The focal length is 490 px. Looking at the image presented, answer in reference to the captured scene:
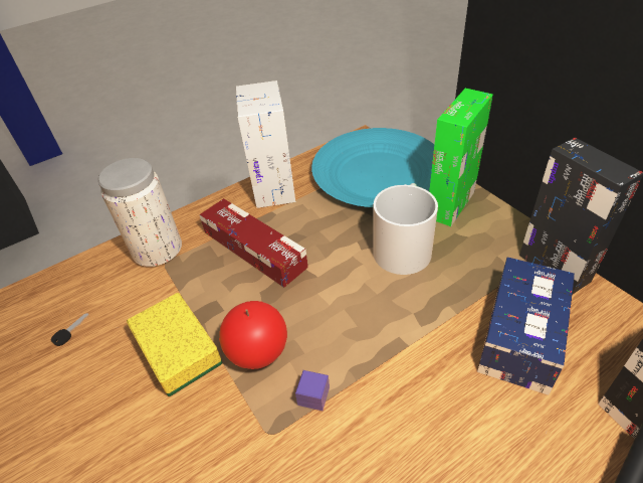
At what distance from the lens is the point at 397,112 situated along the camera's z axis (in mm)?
2659

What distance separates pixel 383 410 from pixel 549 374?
0.180 metres

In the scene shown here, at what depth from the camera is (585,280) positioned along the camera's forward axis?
63.0cm

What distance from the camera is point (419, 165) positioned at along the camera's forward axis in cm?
84.5

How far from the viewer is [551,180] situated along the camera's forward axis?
587 mm

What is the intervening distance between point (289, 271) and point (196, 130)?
2.191 meters

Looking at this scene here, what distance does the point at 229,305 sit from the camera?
66.3cm

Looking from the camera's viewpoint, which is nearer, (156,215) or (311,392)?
(311,392)

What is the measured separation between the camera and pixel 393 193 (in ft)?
2.235

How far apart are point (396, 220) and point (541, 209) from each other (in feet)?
0.639

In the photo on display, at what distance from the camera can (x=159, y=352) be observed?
57.5 centimetres

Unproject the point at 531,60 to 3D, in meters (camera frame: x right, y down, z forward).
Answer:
(0.386, -0.331, 0.901)

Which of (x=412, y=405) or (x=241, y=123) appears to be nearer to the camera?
(x=412, y=405)

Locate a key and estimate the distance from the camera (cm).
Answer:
(66,333), 64.5 cm

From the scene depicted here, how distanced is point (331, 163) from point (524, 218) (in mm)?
329

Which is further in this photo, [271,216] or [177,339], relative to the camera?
[271,216]

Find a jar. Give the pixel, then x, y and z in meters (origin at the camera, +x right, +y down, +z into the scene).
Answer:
[140, 210], at (-0.239, -0.040, 0.648)

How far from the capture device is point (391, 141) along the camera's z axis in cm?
89.2

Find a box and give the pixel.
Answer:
[579,209]

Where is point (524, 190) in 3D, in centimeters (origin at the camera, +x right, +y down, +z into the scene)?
(43.6, -10.9, 105.3)

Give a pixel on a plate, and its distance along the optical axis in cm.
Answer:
[372,164], 86.2 cm
